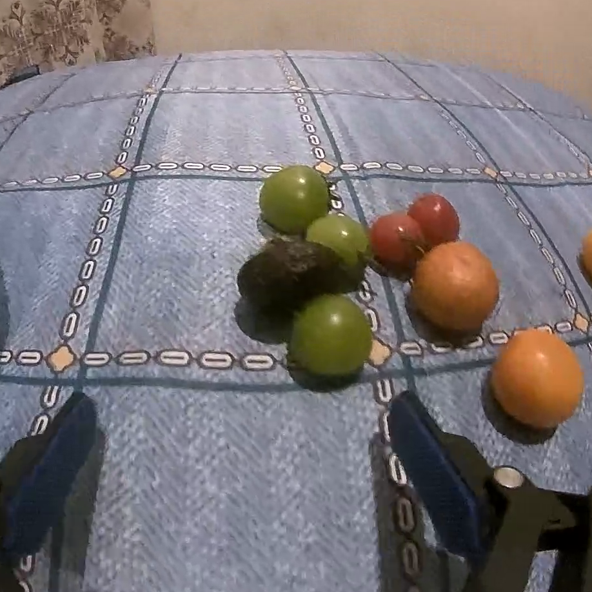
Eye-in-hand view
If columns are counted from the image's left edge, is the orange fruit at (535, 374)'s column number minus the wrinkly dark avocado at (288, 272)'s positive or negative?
Positive
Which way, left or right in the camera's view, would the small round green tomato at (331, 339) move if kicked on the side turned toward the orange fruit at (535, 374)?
Left
